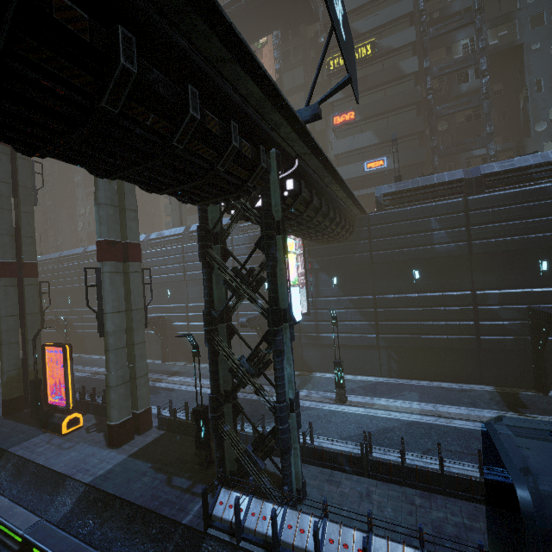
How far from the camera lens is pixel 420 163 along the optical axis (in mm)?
27391

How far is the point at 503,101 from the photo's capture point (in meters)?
30.2

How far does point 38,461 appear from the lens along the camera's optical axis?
1289 cm

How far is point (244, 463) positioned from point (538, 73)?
39.1m

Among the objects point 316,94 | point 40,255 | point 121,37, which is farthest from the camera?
point 40,255

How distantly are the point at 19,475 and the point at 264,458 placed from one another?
1211 cm

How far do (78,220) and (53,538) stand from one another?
65.2 metres

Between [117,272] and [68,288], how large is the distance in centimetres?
3022

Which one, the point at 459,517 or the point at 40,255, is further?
the point at 40,255

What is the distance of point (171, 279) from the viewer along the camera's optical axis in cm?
2878

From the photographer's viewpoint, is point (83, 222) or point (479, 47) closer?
point (479, 47)

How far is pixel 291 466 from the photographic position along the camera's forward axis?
868 cm

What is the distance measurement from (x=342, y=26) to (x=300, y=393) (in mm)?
18114

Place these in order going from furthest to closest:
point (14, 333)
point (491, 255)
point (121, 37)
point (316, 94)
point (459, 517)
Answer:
point (316, 94) > point (14, 333) > point (491, 255) > point (459, 517) > point (121, 37)

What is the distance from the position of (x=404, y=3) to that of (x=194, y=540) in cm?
4307

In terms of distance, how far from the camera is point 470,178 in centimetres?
1781

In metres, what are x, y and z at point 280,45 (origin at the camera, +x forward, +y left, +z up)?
(35.03, -0.60, 29.28)

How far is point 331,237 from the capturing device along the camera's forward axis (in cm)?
1788

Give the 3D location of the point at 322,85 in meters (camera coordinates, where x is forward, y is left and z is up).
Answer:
(34.38, -5.75, 23.69)

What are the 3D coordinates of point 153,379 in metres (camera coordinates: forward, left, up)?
(23.38, 10.41, -8.80)

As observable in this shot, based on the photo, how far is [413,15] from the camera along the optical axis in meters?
29.9

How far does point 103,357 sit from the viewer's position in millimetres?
33281

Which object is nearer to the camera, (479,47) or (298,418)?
(298,418)
